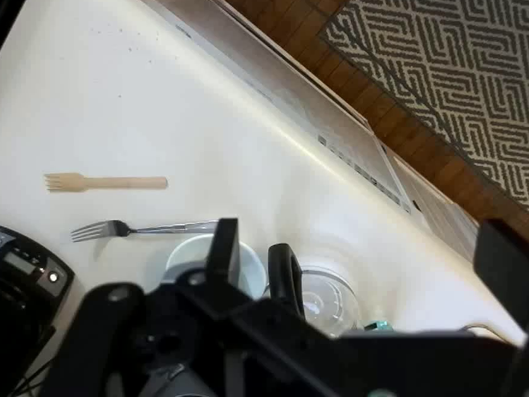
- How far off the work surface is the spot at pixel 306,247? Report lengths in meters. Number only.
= 0.000
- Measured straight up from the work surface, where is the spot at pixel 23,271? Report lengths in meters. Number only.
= 0.042
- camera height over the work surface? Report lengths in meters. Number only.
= 0.520
